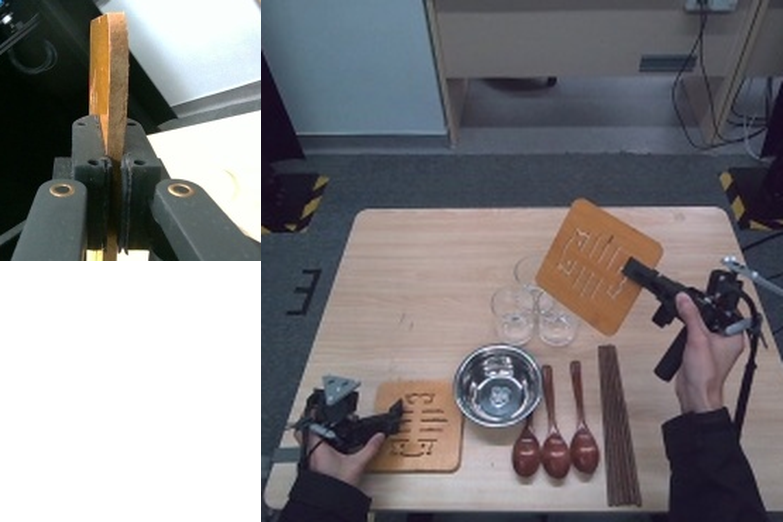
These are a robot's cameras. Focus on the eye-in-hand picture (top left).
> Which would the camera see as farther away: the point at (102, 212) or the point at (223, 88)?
the point at (223, 88)
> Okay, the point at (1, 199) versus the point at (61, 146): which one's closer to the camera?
the point at (1, 199)
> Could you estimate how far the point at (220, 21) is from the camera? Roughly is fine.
154cm
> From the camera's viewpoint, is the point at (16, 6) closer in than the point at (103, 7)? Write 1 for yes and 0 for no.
1
